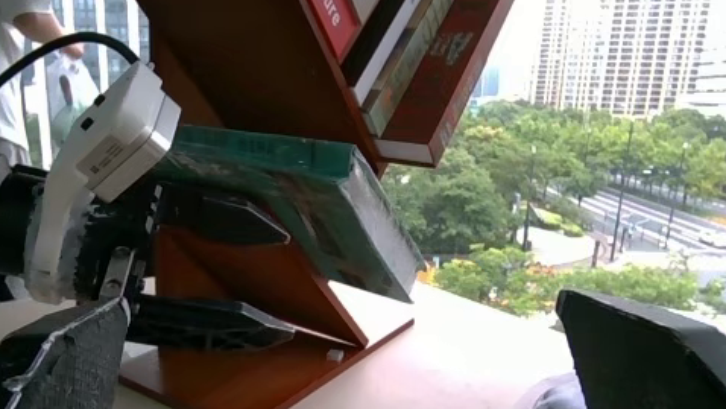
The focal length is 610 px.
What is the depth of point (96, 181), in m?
0.235
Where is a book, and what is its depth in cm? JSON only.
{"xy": [419, 129], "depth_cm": 45.7}
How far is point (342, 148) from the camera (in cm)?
32.7
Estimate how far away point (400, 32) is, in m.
0.466
